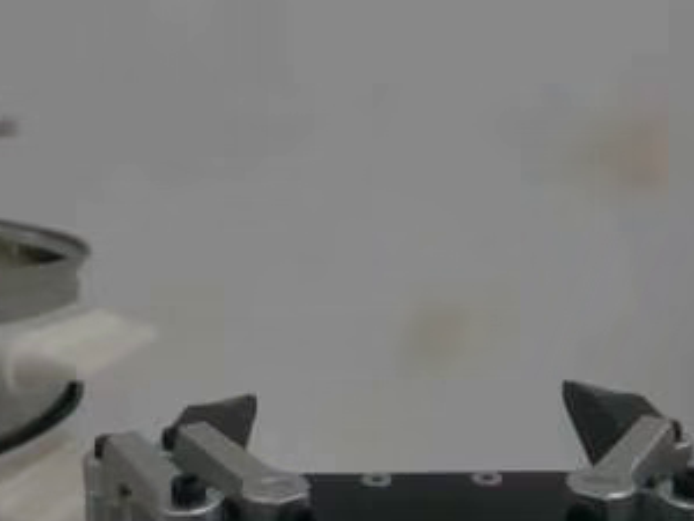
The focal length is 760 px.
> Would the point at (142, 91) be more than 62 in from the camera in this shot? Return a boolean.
false
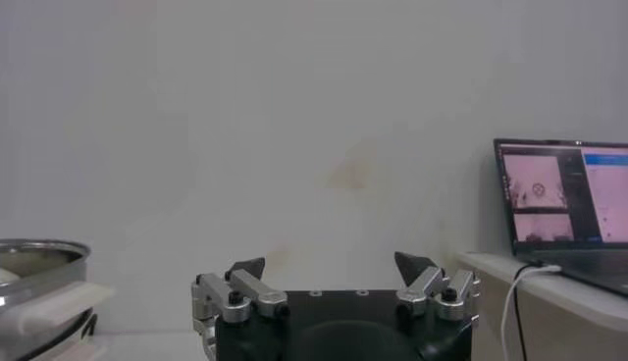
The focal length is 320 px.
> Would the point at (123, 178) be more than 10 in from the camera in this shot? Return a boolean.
true
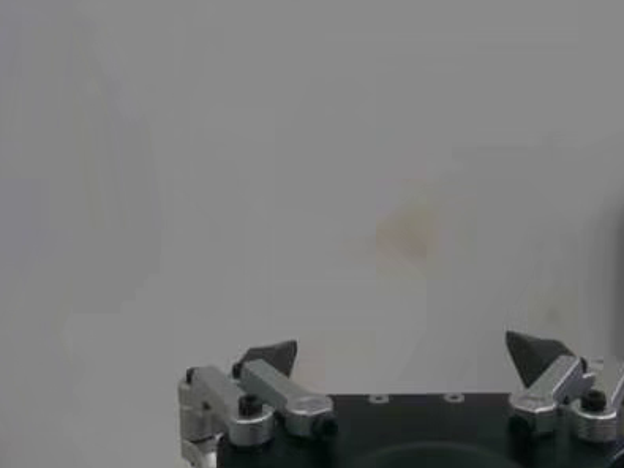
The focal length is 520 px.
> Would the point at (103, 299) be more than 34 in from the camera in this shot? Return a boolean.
false
